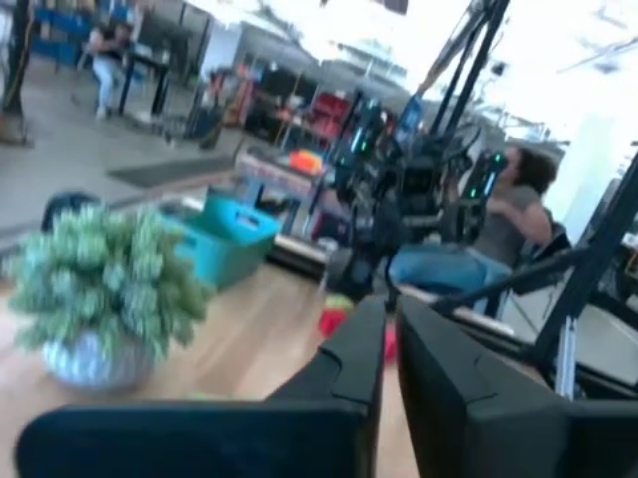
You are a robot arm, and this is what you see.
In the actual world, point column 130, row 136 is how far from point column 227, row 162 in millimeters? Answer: The distance from point column 130, row 136 to point column 227, row 162 is 1235 millimetres.
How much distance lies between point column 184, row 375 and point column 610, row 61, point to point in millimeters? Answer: The 3D distance between point column 184, row 375 and point column 610, row 61 comes to 5032 millimetres.
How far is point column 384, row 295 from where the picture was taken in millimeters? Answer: Seen from the camera, point column 384, row 295 lies at a depth of 770 millimetres.
